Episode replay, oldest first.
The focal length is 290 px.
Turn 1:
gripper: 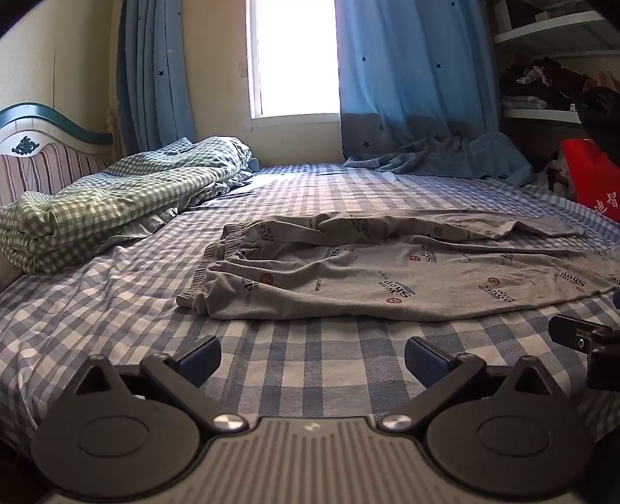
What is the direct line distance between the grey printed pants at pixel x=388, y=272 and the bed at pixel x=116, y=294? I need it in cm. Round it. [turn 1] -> 36
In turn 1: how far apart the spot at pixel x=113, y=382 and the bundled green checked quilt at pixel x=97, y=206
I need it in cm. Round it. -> 60
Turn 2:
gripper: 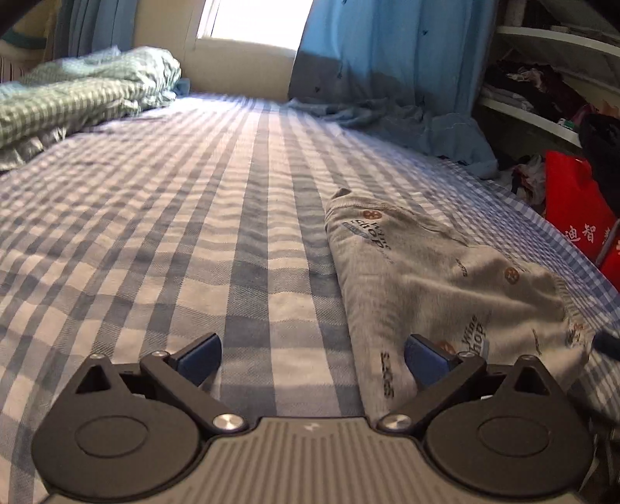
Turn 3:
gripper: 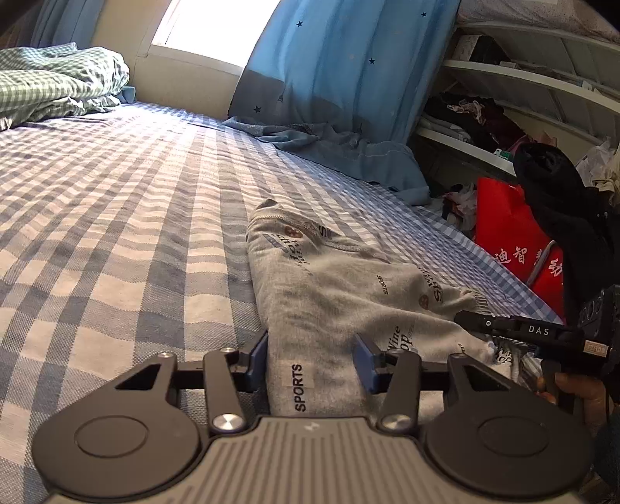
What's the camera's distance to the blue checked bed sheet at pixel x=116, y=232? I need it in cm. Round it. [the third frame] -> 19
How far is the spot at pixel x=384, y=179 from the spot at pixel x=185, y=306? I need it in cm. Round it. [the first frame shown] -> 92
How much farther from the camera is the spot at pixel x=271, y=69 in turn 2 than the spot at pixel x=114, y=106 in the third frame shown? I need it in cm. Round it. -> 45
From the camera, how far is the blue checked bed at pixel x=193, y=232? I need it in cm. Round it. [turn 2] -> 23
